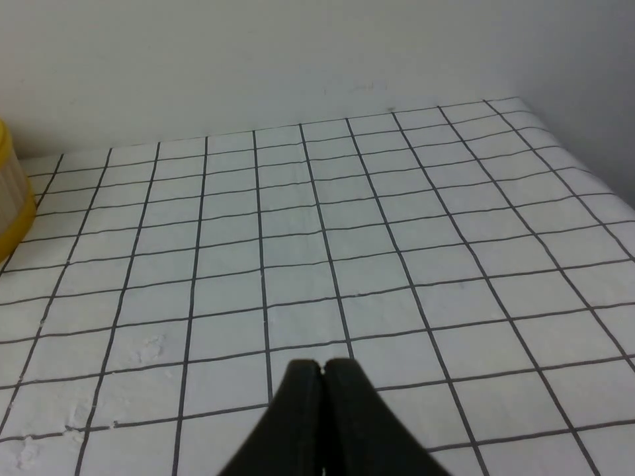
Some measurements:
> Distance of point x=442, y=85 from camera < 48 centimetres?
No
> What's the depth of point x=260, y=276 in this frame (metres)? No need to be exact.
0.41
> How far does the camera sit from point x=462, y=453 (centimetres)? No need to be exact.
28
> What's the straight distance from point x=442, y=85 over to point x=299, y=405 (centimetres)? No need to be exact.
56
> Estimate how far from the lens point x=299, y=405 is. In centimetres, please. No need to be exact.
9
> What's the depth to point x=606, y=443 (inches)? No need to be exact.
11
